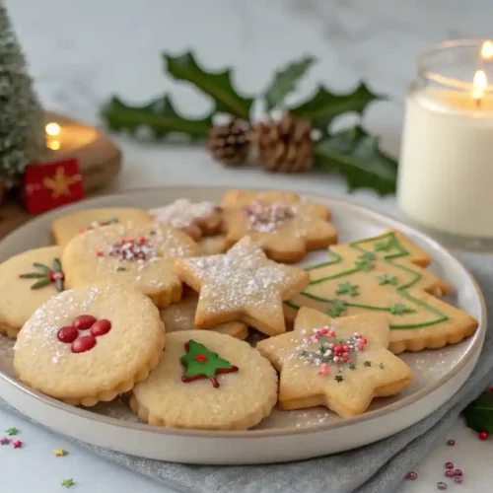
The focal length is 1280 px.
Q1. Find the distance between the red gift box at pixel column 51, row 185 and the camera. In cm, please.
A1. 67.6cm

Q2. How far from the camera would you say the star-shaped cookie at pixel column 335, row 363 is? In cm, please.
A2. 54.5cm

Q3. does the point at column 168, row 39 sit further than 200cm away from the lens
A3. No

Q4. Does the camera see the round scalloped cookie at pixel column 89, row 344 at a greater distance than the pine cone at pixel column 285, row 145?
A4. No

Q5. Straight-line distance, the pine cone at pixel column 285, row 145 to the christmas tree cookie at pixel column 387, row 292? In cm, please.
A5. 16.5cm

